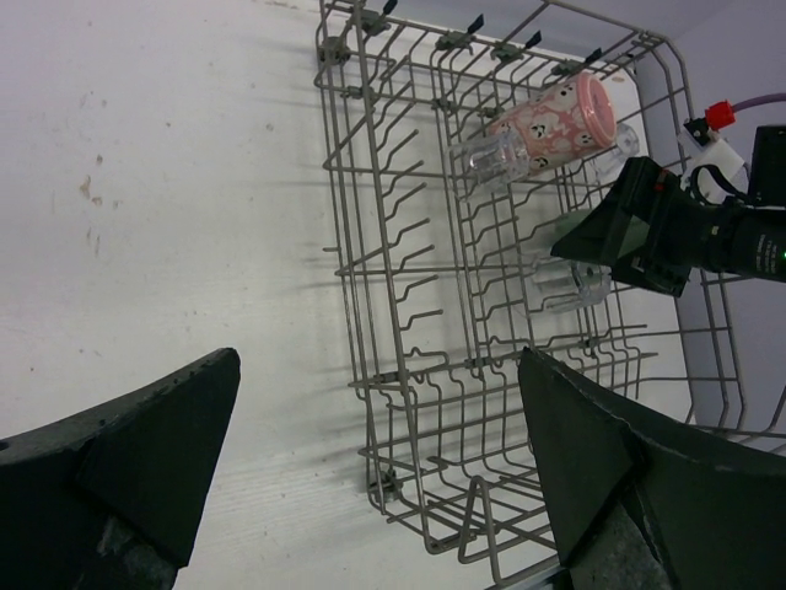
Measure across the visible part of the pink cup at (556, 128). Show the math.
Physical span ≈ 8.0 cm
Opposite edges: (540, 94), (571, 160)
Span in the image = √((571 − 540)² + (160 − 94)²) = 73 px
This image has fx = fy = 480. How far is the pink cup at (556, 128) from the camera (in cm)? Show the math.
Distance from the camera = focal length × physical span / span in the image = 480 × 8.0 / 73 = 52.6 cm
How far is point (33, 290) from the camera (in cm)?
39.6
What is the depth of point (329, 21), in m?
0.56
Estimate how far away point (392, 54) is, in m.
0.57
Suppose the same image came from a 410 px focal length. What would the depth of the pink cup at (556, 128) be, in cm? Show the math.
Distance from the camera = focal length × physical span / span in the image = 410 × 8.0 / 73 = 44.9 cm
